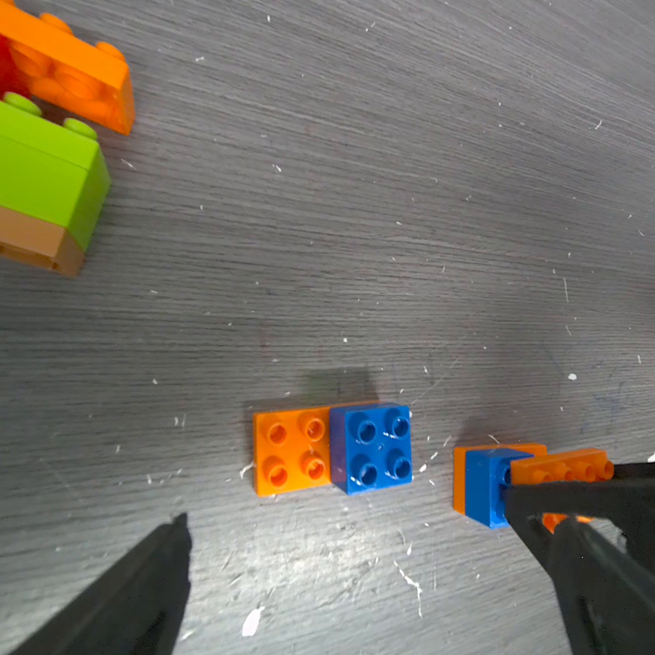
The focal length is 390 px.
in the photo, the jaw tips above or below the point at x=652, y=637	above
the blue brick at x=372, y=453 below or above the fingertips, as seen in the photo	above
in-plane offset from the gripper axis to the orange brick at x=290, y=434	3 centimeters left, 3 centimeters down
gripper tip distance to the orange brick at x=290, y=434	8 centimeters
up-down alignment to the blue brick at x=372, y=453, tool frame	3 centimeters down
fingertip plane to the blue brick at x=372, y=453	6 centimeters
